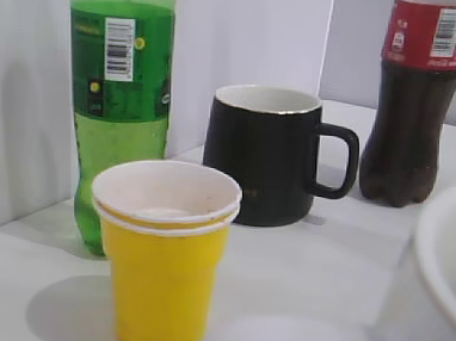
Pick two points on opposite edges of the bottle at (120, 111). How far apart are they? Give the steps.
True span ~ 5.6 cm
Edge pixels: (74, 111), (168, 111)
Apparent span = 168 - 74 = 94 px
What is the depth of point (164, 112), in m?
0.350
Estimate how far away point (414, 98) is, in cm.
45.1
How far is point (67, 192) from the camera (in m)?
0.459
